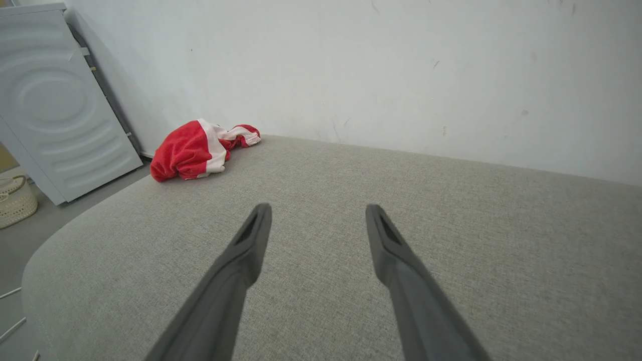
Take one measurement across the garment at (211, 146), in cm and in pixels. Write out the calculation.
True span ≈ 21.3 cm
Edge pixels: (153, 156), (261, 138)
Apparent span = √((261 - 153)² + (156 - 138)²) = 109 px
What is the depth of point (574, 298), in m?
0.170
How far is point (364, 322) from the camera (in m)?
0.184
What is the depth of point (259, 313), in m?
0.207
